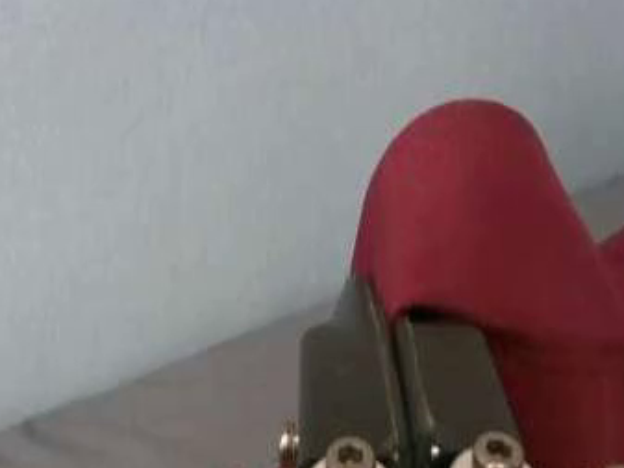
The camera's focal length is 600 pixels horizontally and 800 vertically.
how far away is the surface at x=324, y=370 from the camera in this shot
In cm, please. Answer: 11.5 centimeters.
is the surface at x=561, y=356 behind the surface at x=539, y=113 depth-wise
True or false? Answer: False.
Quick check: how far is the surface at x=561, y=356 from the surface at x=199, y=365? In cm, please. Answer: 45.6 centimeters.
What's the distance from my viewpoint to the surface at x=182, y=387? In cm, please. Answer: 52.7 centimeters.
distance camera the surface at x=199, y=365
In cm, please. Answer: 55.4 centimeters.
